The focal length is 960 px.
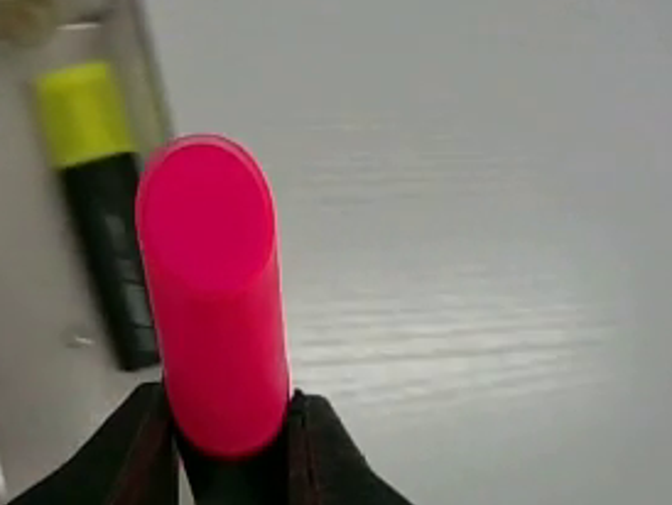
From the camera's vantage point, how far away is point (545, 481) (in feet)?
1.228

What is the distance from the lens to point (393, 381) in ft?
1.181

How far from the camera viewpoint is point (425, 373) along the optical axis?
0.364 m

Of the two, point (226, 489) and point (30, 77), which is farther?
point (30, 77)

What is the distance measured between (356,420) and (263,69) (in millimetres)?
134

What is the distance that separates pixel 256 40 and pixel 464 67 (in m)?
0.082

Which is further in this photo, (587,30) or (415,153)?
(587,30)

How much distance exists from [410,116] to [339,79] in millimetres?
31

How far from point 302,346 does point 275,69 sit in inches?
4.03

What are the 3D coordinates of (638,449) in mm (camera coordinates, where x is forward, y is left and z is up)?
(387, -120, -79)

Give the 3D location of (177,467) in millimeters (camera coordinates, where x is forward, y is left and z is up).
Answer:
(109, 18, -25)

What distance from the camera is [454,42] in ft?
1.240

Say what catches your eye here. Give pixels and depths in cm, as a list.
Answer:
- yellow-capped highlighter [94, 180]: 31.7 cm
- pink-capped highlighter [217, 292]: 9.9 cm

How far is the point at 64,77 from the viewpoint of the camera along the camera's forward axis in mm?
317

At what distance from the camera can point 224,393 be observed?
0.112 meters

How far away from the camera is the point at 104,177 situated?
1.041 feet

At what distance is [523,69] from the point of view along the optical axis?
1.264 feet

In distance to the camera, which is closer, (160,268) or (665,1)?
(160,268)
